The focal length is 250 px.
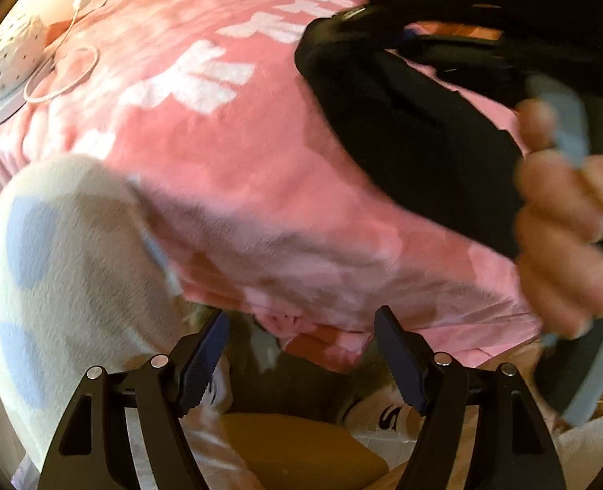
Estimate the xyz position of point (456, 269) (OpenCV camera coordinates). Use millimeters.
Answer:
(134, 21, 184)

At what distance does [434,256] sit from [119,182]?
0.239 metres

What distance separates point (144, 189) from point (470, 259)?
0.889 feet

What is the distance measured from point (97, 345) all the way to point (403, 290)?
8.94 inches

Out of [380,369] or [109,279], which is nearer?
[109,279]

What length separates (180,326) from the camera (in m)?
0.142

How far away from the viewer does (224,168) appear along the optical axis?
151mm

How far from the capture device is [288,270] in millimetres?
206

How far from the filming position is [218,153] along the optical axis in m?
0.153

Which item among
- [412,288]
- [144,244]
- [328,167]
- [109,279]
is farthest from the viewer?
[412,288]

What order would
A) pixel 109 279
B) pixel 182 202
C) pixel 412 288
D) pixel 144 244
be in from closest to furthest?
1. pixel 109 279
2. pixel 144 244
3. pixel 182 202
4. pixel 412 288

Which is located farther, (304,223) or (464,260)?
(464,260)

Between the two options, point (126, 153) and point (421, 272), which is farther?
point (421, 272)

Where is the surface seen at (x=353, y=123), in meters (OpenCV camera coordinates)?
(0.044, -0.102, 0.187)

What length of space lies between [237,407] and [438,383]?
469mm

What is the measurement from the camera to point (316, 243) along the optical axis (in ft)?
0.541

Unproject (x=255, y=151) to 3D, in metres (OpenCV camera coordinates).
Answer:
(-0.032, -0.065, 0.161)

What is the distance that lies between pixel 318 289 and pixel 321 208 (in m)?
0.096

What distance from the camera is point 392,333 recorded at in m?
0.093

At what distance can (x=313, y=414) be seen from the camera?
0.440 meters

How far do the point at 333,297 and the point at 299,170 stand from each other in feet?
0.453

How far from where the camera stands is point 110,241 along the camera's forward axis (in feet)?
0.338

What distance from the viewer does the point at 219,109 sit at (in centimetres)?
16.3
